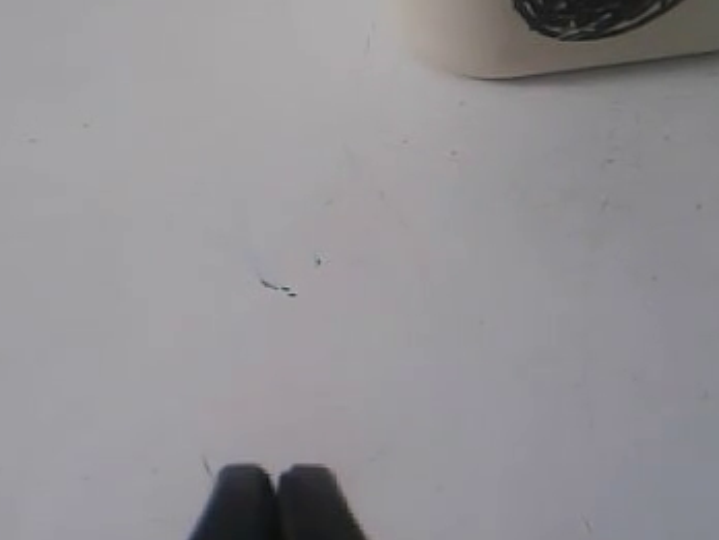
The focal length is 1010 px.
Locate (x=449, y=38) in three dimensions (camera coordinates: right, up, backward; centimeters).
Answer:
(3.2, 8.3, -37.0)

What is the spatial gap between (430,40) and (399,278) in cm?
10.5

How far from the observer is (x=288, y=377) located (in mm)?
292

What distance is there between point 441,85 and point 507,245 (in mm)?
89

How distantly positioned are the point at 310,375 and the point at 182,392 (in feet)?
0.123

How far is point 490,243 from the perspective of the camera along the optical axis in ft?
1.066

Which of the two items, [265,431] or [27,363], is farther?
[27,363]

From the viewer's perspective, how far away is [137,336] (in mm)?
309

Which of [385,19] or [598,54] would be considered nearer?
[598,54]

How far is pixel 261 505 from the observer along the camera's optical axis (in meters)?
0.104

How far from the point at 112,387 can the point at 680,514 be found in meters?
0.156

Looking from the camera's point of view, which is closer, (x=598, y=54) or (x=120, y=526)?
(x=120, y=526)

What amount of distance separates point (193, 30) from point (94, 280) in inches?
5.93

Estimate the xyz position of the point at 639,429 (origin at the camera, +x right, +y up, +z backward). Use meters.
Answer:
(0.071, -0.041, -0.271)

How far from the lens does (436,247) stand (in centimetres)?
32.6

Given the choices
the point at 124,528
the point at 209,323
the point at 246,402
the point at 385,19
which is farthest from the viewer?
the point at 385,19

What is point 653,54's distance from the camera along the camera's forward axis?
14.63 inches

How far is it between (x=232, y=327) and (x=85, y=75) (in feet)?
0.545

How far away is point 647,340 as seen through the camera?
0.293 m

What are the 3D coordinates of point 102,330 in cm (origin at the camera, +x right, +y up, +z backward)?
(-8.0, -1.9, -31.1)

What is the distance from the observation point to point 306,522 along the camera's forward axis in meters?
0.100

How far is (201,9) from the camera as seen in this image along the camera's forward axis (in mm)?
446

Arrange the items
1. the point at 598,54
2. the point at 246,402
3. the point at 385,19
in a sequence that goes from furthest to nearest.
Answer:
the point at 385,19 > the point at 598,54 > the point at 246,402
